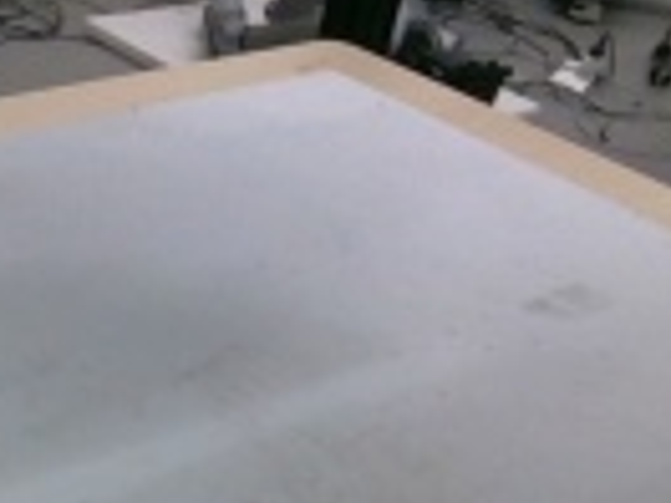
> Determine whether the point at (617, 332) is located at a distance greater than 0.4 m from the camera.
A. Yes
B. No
A
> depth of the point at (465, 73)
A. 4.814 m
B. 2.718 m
B
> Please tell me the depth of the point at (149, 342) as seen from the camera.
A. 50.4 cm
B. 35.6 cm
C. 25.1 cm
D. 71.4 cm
A
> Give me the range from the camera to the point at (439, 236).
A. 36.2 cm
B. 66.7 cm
B
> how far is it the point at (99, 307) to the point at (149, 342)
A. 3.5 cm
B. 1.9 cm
A
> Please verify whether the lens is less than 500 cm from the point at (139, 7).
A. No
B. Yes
B
